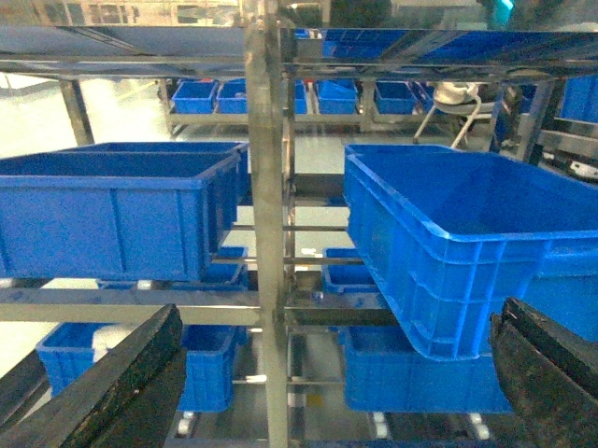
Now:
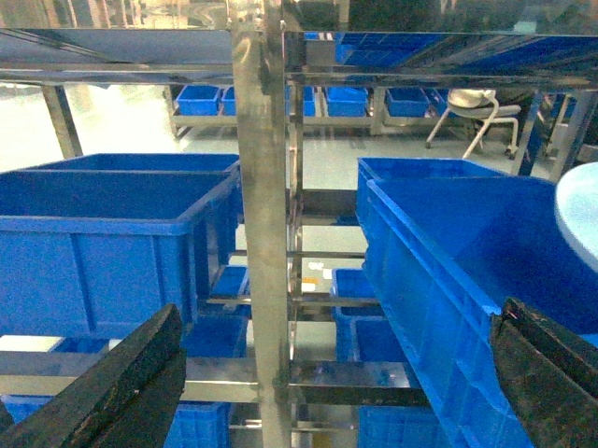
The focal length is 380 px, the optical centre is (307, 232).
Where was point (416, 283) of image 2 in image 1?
[384, 225]
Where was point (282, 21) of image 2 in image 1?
[278, 21]
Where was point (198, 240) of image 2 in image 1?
[210, 198]
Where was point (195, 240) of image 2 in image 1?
[208, 198]
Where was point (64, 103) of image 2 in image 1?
[80, 98]
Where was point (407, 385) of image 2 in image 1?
[379, 307]
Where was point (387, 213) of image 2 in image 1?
[363, 177]
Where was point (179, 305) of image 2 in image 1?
[196, 249]
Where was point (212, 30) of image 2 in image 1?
[229, 27]
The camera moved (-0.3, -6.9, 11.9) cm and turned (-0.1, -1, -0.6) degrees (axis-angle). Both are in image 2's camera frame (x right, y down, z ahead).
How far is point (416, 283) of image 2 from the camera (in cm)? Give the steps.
In image 1: (384, 225)
Lens distortion: small
Corrected for the turn = (384, 225) rotated by (0.1, 1, 0.6) degrees = (391, 225)
Shift in y = 225 - 283 = -58 px
Pixels from centre = 225 - 232 = -7 px
Depth = (focal length * move down - pixels from centre * move ahead) / shift = (380 * (-6.9) - (-7) * 11.9) / (-58) = (-2622 - (-83.3)) / (-58) = -2538.7 / (-58) = 43.8 cm
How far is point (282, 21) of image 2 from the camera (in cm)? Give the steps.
In image 1: (278, 21)
Lens distortion: small
Corrected for the turn = (278, 21) rotated by (0.1, 1, 0.6) degrees = (287, 20)
Shift in x = 287 - 282 = 5 px, too small to triangulate
Estimated depth ~ 25.5 cm
